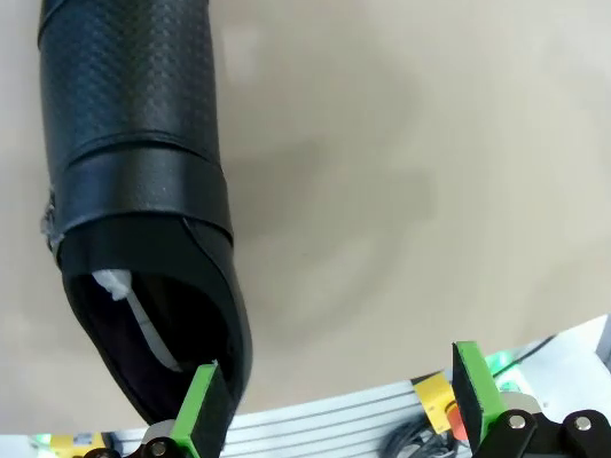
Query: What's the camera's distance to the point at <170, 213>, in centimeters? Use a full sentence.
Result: The distance between the lens and the point at <170, 213> is 13 cm.
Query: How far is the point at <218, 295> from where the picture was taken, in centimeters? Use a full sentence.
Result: The point at <218, 295> appears at a camera distance of 15 cm.
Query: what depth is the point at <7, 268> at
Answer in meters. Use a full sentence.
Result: In camera coordinates, the point at <7, 268> has a depth of 0.22 m.
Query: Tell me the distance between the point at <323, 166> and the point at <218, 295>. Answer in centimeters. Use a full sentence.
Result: The point at <323, 166> and the point at <218, 295> are 11 cm apart.
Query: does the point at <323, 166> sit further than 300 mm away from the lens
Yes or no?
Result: No
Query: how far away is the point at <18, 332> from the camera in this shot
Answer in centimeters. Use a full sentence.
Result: The point at <18, 332> sits 24 cm from the camera.
